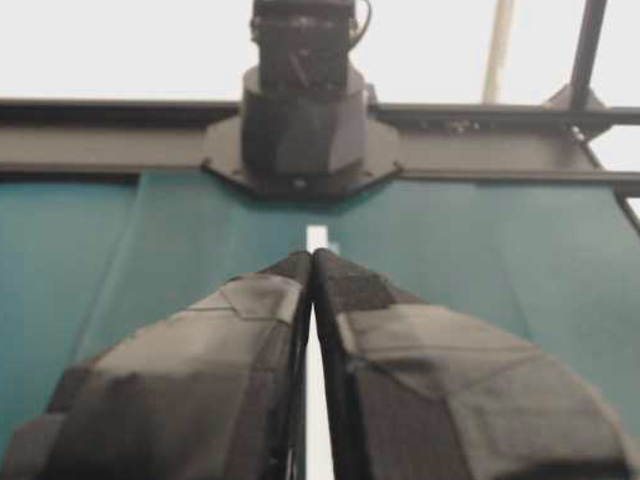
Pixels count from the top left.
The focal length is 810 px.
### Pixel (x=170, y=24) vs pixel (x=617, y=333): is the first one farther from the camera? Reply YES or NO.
YES

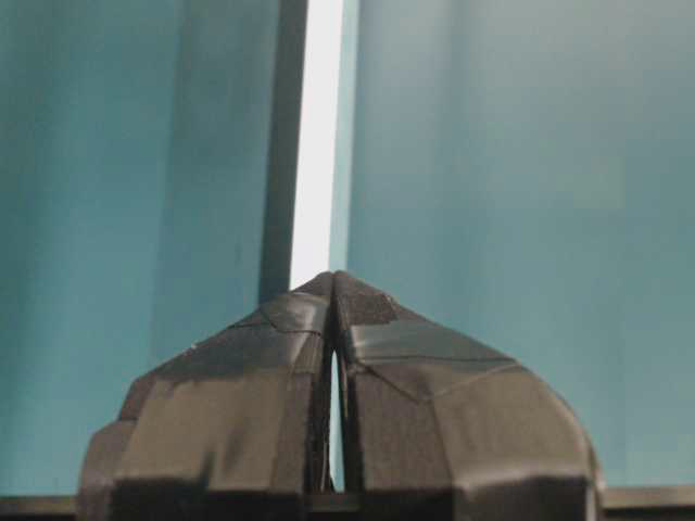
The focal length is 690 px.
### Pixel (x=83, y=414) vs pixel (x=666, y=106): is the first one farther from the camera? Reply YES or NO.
NO

